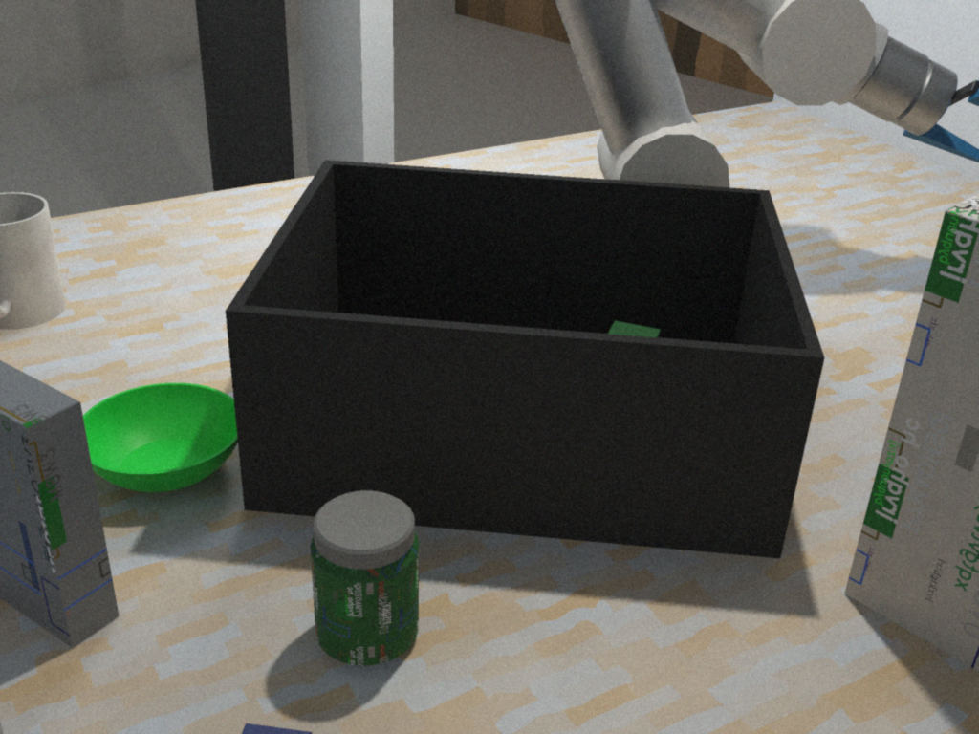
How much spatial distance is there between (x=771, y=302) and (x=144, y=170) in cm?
281.9

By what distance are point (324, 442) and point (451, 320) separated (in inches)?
11.81

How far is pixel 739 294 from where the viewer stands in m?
1.020

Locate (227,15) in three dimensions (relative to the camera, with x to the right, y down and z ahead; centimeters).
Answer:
(-47.6, -63.8, 199.9)

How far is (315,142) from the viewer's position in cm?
221.7

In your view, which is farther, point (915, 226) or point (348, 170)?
point (915, 226)

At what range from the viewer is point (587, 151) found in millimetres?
1555

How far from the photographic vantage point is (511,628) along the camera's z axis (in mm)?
734

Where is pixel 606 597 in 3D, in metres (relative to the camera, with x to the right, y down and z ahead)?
(0.081, 0.160, 0.763)

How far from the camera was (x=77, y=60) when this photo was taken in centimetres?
397.4

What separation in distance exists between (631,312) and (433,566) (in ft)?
1.197

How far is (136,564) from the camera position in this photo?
77.5cm

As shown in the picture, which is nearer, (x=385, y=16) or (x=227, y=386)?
(x=227, y=386)

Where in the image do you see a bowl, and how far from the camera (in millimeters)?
[161,435], 901 millimeters

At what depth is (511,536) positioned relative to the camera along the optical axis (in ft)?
2.678

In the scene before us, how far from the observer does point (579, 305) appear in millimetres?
1042

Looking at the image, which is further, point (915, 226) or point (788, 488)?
point (915, 226)

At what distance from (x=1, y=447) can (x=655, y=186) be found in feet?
1.911
